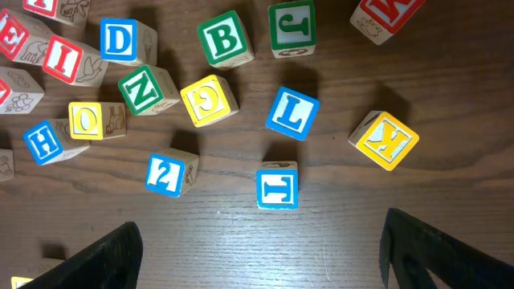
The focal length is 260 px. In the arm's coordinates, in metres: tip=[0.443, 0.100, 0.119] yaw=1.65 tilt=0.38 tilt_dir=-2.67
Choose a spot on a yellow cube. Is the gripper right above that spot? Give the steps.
Yellow cube: at (207, 95)
Where the gripper would land: (275, 181)
Gap right in the picture ≈ -0.049 m
Gap up in the picture ≈ 0.061 m
Picture right, in the arm's axes = (cos(yaw), sin(yaw)) = (cos(1.65), sin(1.65)) = (-0.079, 0.997)
Picture up, in the arm's axes = (-sin(yaw), cos(yaw)) = (-0.997, -0.079)
Move = gap right × picture right + gap up × picture up = -0.049 × (-0.079, 0.997) + 0.061 × (-0.997, -0.079) = (-0.057, -0.054) m
Target = tip + move = (0.443, 0.100) + (-0.057, -0.054) = (0.386, 0.046) m
Length of the move = √((-0.057)² + (-0.054)²) = 0.079 m
Lined up (within 0.02 m)? 0.079 ≥ 0.02, so no
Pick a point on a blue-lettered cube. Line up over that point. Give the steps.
Blue-lettered cube: at (293, 112)
Where the gripper would land: (275, 181)
Gap right in the picture ≈ 0.012 m
Gap up in the picture ≈ 0.049 m
Picture right, in the arm's axes = (cos(yaw), sin(yaw)) = (cos(1.65), sin(1.65)) = (-0.079, 0.997)
Picture up, in the arm's axes = (-sin(yaw), cos(yaw)) = (-0.997, -0.079)
Move = gap right × picture right + gap up × picture up = 0.012 × (-0.079, 0.997) + 0.049 × (-0.997, -0.079) = (-0.050, 0.008) m
Target = tip + move = (0.443, 0.100) + (-0.050, 0.008) = (0.393, 0.108) m
Length of the move = √((-0.050)² + 0.008²) = 0.051 m
Lined up to begin with (within 0.02 m)? 0.051 ≥ 0.02, so no
